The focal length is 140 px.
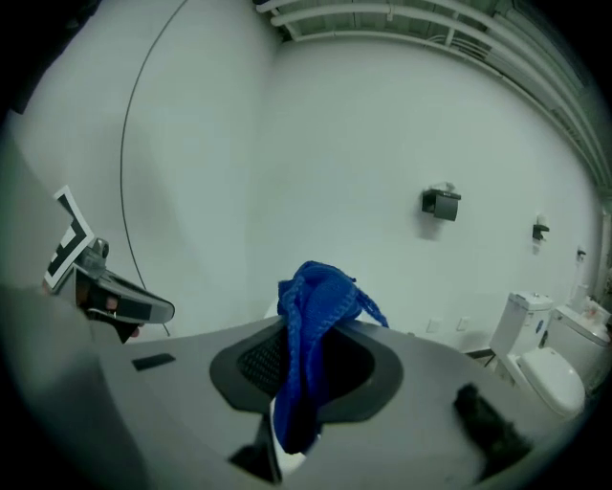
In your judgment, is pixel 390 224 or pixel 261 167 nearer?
pixel 390 224

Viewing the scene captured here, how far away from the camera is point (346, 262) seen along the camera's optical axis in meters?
0.78

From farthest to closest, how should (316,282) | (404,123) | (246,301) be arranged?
1. (246,301)
2. (404,123)
3. (316,282)

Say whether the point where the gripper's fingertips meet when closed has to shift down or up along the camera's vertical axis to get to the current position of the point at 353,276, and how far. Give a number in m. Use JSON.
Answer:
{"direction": "down", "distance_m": 0.132}

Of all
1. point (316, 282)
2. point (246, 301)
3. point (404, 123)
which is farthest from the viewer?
point (246, 301)

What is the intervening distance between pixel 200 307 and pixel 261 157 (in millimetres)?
961

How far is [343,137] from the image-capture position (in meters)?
0.69

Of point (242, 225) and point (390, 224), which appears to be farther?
point (242, 225)

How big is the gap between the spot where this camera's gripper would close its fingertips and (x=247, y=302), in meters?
1.09

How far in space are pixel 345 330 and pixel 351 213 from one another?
725mm

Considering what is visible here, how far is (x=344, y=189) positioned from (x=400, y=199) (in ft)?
0.97

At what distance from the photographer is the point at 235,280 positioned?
2.897ft

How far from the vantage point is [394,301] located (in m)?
0.72

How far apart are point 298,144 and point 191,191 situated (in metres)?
0.63

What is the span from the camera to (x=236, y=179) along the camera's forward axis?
771 millimetres

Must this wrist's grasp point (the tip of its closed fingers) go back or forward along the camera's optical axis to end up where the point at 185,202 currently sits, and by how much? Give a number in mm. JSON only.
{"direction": "forward", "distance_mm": 400}

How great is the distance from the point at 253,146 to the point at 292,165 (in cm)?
33.9

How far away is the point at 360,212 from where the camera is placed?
28.60 inches

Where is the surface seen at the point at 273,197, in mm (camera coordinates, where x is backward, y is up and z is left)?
(-849, 277, 209)

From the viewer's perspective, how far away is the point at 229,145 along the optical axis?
651 mm

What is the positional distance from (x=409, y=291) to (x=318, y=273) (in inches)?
33.44

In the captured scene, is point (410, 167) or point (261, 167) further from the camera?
point (261, 167)

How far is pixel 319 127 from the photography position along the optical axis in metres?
0.72

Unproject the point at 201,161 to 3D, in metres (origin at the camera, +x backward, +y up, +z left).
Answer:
(-0.525, 0.377, 0.493)

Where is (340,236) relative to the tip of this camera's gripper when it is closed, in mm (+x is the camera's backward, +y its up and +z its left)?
(-663, 86, -184)

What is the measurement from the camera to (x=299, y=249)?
0.84m

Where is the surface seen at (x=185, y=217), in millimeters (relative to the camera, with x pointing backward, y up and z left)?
(-519, 111, 536)
